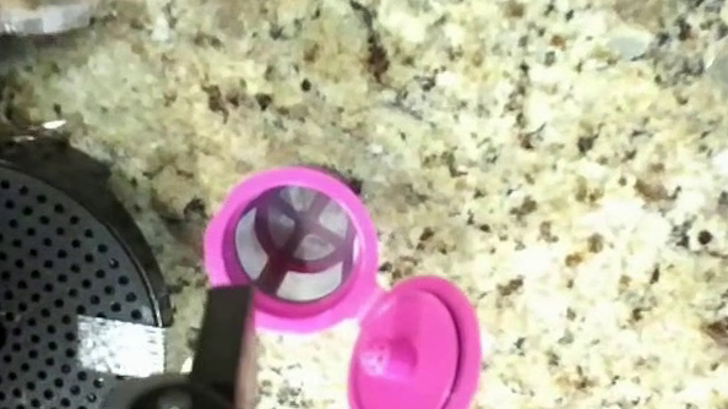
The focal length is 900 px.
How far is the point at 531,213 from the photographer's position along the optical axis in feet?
0.995

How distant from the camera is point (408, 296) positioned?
0.820 feet

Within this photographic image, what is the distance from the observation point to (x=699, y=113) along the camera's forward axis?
291 mm

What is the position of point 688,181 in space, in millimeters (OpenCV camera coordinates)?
(105, -7, 297)

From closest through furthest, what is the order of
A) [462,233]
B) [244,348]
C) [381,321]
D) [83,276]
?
[244,348], [381,321], [83,276], [462,233]

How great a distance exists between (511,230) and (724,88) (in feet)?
0.262

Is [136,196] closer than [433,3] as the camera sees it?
No

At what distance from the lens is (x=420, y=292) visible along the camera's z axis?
248mm

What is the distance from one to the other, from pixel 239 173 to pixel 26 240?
0.239 ft

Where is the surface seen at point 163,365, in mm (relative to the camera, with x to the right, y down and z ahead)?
(-66, 53, 292)

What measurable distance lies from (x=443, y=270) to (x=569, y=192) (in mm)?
50

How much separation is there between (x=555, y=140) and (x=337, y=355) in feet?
0.352

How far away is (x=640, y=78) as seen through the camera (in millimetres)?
289

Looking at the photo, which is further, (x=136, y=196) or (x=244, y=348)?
(x=136, y=196)

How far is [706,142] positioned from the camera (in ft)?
0.961

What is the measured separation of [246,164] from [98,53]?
2.44 inches

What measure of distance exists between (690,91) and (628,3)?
35 mm

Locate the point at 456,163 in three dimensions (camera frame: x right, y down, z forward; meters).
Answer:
(0.031, -0.014, 0.301)

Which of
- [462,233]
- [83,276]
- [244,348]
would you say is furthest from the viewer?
[462,233]

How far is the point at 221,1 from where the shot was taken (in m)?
0.293

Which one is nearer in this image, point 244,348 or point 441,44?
point 244,348

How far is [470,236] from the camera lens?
307 mm

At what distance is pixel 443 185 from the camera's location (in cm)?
30.3
